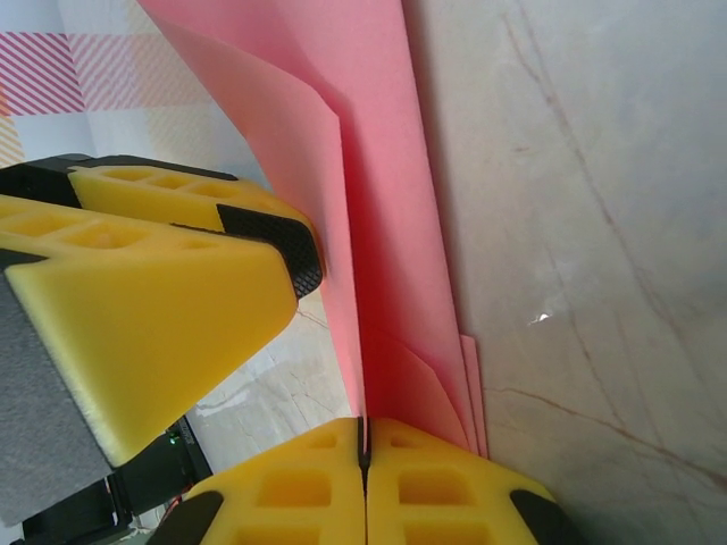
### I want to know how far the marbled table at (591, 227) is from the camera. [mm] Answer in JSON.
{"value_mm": 49}

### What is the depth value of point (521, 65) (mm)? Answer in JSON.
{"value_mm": 50}

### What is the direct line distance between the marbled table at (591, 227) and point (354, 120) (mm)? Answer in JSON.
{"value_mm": 41}

